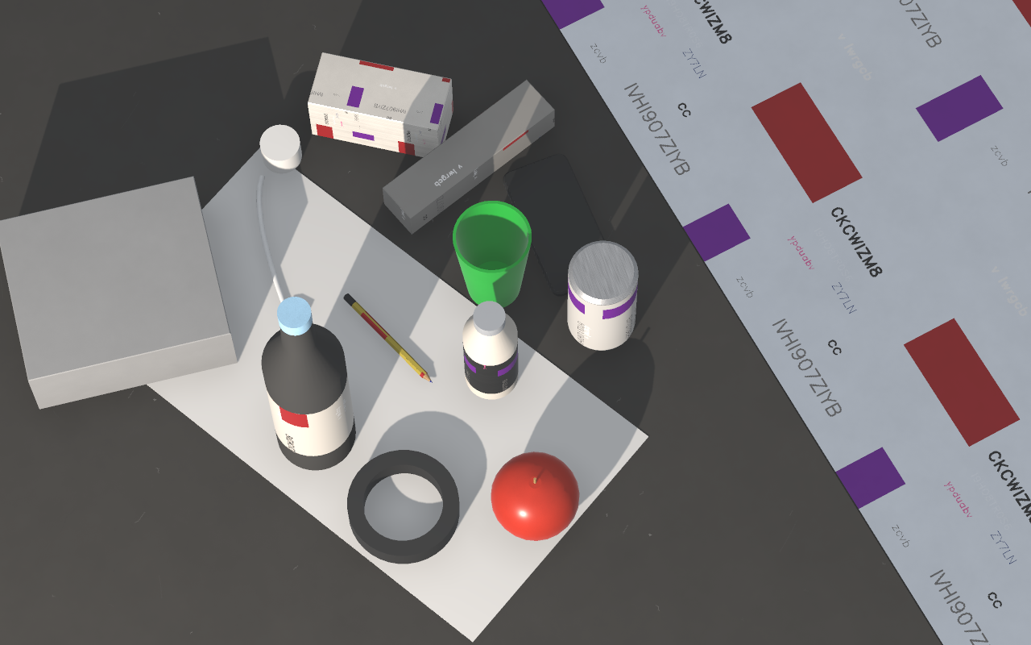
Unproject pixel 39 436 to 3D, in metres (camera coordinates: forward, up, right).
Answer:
(3.133, -0.110, -0.458)

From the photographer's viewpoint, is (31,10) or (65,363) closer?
(65,363)

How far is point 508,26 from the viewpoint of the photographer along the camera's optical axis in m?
3.30

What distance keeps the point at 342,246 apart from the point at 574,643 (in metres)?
0.47

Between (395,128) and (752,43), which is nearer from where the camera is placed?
(395,128)

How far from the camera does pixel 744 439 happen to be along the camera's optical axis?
3.12 m

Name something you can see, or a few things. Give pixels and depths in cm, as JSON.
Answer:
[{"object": "pencil", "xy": [387, 337], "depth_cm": 316.0}, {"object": "box", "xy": [469, 156], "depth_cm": 319.9}]

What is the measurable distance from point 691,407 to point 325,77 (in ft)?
1.59

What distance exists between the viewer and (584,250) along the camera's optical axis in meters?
3.07

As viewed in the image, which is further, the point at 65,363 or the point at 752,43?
the point at 752,43

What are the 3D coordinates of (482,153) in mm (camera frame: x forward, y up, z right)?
(3200, 166, -33)

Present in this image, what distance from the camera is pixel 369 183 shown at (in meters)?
3.23

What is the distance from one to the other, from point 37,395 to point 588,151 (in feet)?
1.96

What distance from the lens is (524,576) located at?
10.084 feet

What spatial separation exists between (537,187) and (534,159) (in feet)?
0.12

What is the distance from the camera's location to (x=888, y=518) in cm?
386.8

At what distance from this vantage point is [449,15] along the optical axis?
3303 millimetres

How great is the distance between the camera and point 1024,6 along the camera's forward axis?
4.13m
